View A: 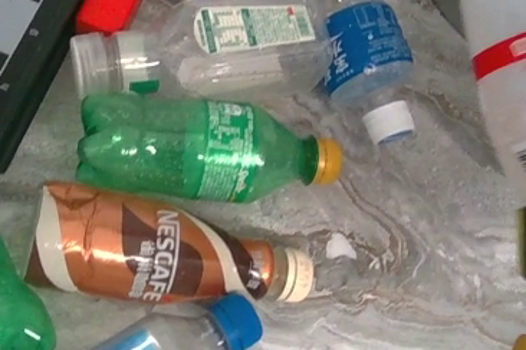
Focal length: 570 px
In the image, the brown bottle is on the left.
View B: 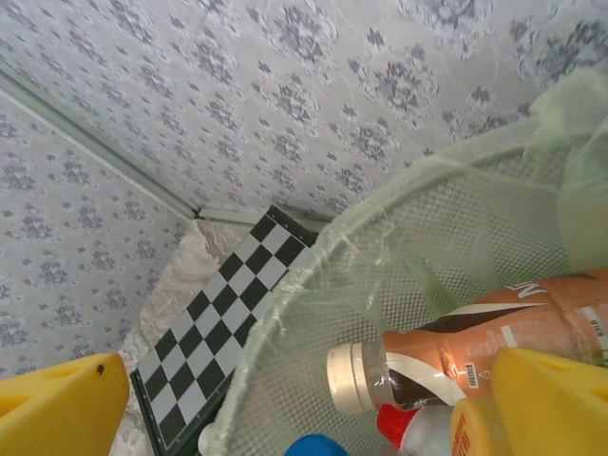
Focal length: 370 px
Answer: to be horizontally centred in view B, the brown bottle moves left.
